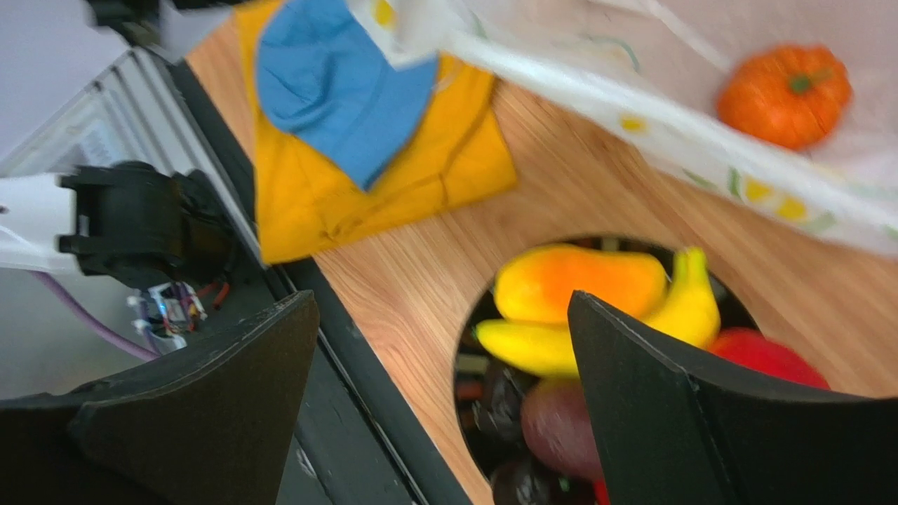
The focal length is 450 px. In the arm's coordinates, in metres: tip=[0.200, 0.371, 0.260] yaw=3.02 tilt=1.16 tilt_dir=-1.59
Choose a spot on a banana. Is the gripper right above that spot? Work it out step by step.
Banana: pixel (534, 346)
Spot straight below the gripper: (503, 338)
Error right in the picture ≈ 0.021 m
Error up in the picture ≈ -0.007 m
Picture right, in the arm's axes = (cos(yaw), sin(yaw)) = (cos(3.02), sin(3.02)) = (-0.993, 0.121)
Picture up, in the arm's axes = (-sin(yaw), cos(yaw)) = (-0.121, -0.993)
Move = error right × picture right + error up × picture up = 0.021 × (-0.993, 0.121) + (-0.007) × (-0.121, -0.993) = (-0.020, 0.009) m
Target = tip + move = (0.200, 0.371) + (-0.020, 0.009) = (0.180, 0.380) m
Length of the move = √((-0.020)² + 0.009²) = 0.022 m
Lined up (within 0.02 m)? 0.022 ≥ 0.02, so no
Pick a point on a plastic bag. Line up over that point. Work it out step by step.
Plastic bag: pixel (631, 60)
Spot straight below the gripper: (503, 338)
Error right in the picture ≈ 0.117 m
Error up in the picture ≈ 0.241 m
Picture right, in the arm's axes = (cos(yaw), sin(yaw)) = (cos(3.02), sin(3.02)) = (-0.993, 0.121)
Picture up, in the arm's axes = (-sin(yaw), cos(yaw)) = (-0.121, -0.993)
Move = error right × picture right + error up × picture up = 0.117 × (-0.993, 0.121) + 0.241 × (-0.121, -0.993) = (-0.145, -0.225) m
Target = tip + move = (0.200, 0.371) + (-0.145, -0.225) = (0.055, 0.146) m
Length of the move = √((-0.145)² + (-0.225)²) = 0.268 m
Already lined up (within 0.02 m)? 0.268 ≥ 0.02, so no
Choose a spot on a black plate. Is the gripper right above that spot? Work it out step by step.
Black plate: pixel (500, 432)
Spot straight below the gripper: (503, 338)
Error right in the picture ≈ -0.006 m
Error up in the picture ≈ -0.062 m
Picture right, in the arm's axes = (cos(yaw), sin(yaw)) = (cos(3.02), sin(3.02)) = (-0.993, 0.121)
Picture up, in the arm's axes = (-sin(yaw), cos(yaw)) = (-0.121, -0.993)
Move = error right × picture right + error up × picture up = -0.006 × (-0.993, 0.121) + (-0.062) × (-0.121, -0.993) = (0.013, 0.061) m
Target = tip + move = (0.200, 0.371) + (0.013, 0.061) = (0.213, 0.432) m
Length of the move = √(0.013² + 0.061²) = 0.062 m
Lined up (within 0.02 m)? 0.062 ≥ 0.02, so no
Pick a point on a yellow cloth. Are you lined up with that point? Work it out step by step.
Yellow cloth: pixel (450, 169)
Spot straight below the gripper: (503, 338)
Error right in the picture ≈ -0.048 m
Error up in the picture ≈ 0.156 m
Picture right, in the arm's axes = (cos(yaw), sin(yaw)) = (cos(3.02), sin(3.02)) = (-0.993, 0.121)
Picture up, in the arm's axes = (-sin(yaw), cos(yaw)) = (-0.121, -0.993)
Move = error right × picture right + error up × picture up = -0.048 × (-0.993, 0.121) + 0.156 × (-0.121, -0.993) = (0.029, -0.161) m
Target = tip + move = (0.200, 0.371) + (0.029, -0.161) = (0.229, 0.210) m
Length of the move = √(0.029² + (-0.161)²) = 0.164 m
Lined up (within 0.02 m)? 0.164 ≥ 0.02, so no
